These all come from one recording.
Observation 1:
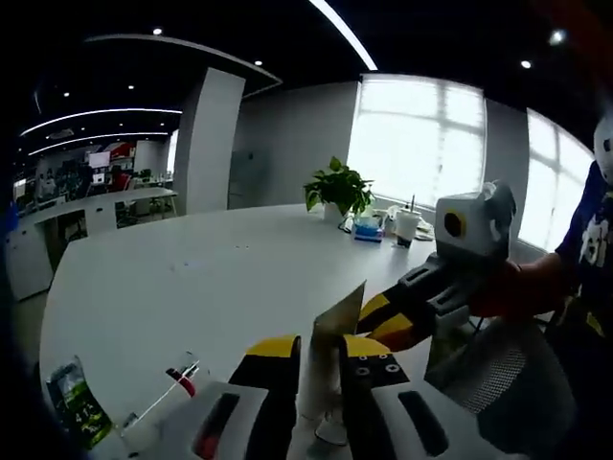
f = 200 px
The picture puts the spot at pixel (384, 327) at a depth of 0.5 ft.
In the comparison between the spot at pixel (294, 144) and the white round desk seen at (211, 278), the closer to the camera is the white round desk seen at (211, 278).
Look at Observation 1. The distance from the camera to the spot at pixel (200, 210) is 8.2 ft.
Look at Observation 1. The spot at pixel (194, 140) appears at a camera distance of 6.7 ft.
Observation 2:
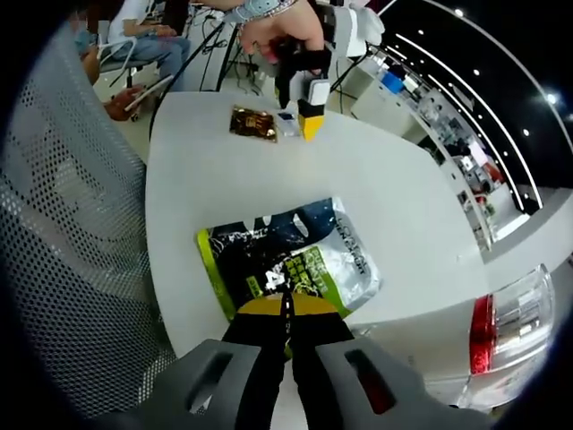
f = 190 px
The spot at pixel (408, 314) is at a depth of 0.6 ft.
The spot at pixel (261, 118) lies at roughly 0.8 ft from the camera.
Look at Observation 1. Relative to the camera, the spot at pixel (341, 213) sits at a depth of 3.5 ft.
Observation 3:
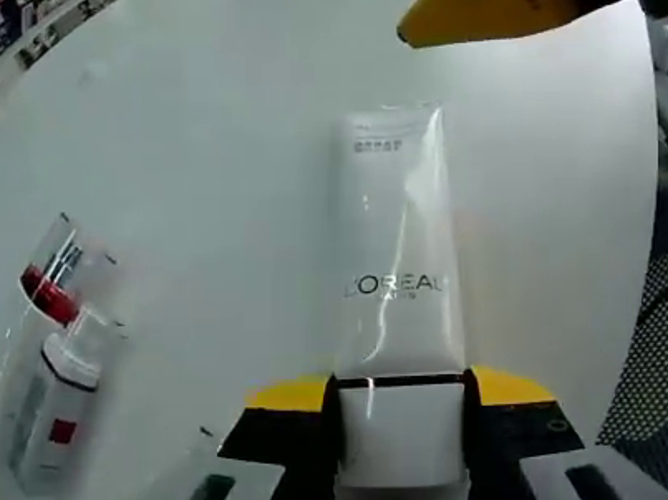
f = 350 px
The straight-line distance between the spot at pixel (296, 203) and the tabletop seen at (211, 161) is 0.2 ft.
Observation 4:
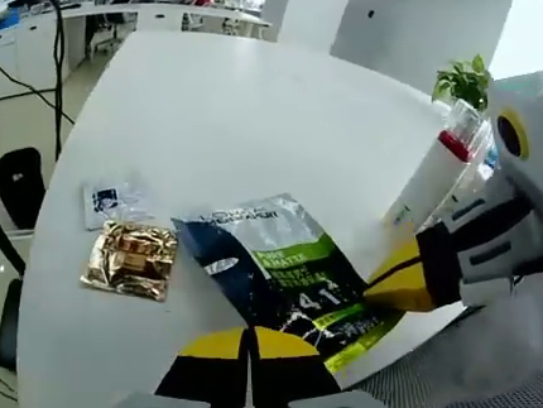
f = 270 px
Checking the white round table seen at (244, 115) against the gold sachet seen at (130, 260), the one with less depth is the gold sachet.
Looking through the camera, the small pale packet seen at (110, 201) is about 0.7 ft away.
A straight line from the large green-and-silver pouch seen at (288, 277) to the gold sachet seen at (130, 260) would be 0.4 ft long.
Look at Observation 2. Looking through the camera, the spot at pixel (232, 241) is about 0.5 ft away.
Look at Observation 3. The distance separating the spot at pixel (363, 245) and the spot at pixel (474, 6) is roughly 0.3 ft.
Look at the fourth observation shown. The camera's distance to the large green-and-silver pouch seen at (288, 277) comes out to 0.5 ft.
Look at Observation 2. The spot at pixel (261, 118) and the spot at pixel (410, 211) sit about 1.0 ft from each other.
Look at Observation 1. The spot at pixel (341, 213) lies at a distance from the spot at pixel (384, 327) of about 3.2 ft.
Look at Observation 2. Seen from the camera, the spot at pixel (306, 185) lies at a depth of 0.7 ft.
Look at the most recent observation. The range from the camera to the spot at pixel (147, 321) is 0.5 ft.
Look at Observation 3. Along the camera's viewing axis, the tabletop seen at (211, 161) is 0.7 ft out.
